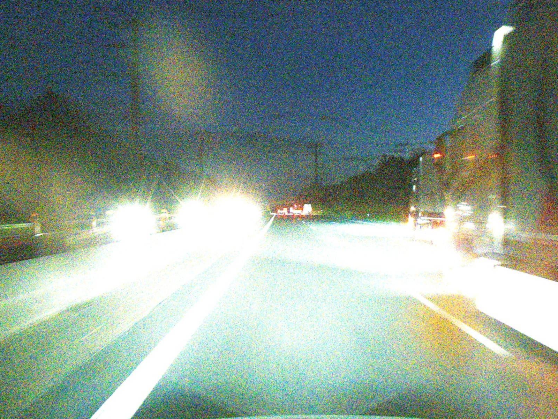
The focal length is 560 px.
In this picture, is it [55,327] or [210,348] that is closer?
[210,348]

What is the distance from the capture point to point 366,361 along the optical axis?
5.59m

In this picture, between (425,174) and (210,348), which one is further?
(425,174)

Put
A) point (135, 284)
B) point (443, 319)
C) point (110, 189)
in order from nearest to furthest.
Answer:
point (443, 319) < point (135, 284) < point (110, 189)

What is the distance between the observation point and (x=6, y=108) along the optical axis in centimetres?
6395

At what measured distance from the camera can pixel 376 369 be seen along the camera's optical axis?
210 inches

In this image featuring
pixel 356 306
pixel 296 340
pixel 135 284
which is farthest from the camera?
pixel 135 284

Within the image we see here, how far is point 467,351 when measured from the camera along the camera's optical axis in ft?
20.0

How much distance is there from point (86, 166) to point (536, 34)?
79.3 meters

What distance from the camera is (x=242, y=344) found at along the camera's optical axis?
6294 mm

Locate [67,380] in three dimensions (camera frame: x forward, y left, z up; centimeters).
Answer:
(502, 185, -142)

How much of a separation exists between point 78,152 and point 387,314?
73.8 m

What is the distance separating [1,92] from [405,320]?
57.8m

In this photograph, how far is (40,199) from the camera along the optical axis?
58.2m

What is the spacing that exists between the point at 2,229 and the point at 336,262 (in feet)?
117

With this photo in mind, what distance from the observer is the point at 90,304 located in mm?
8915

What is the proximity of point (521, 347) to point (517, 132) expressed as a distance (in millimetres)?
2444

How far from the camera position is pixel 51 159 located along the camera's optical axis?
6485 cm

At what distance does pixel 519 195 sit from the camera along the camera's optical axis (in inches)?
263

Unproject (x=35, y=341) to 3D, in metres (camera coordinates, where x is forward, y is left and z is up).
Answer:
(6.51, 2.77, -1.43)

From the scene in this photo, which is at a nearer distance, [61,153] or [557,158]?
[557,158]

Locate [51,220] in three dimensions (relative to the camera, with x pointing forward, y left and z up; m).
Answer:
(53.15, 21.12, -0.94)

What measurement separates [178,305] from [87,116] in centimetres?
7241
